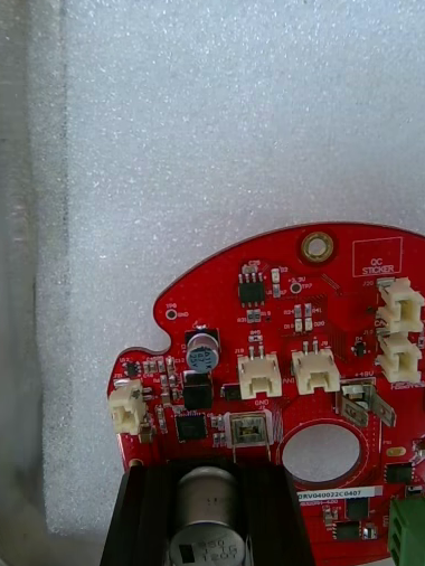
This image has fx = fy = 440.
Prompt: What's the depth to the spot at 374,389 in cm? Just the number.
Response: 10.0

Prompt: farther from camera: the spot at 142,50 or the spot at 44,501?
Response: spot at 44,501

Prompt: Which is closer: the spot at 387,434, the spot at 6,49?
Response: spot at 6,49

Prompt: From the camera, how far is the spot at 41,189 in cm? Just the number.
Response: 9.6

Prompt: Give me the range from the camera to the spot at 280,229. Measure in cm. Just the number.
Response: 9.6

